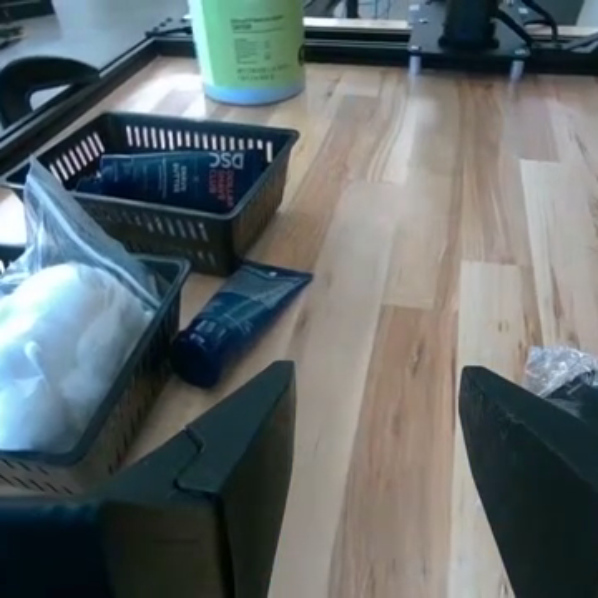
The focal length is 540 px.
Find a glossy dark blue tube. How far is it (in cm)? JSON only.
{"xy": [256, 293], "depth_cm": 29.8}
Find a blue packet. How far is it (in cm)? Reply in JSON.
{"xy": [198, 181], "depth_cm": 35.0}
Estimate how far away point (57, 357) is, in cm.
18.2
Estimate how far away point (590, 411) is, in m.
0.24
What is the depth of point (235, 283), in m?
0.30
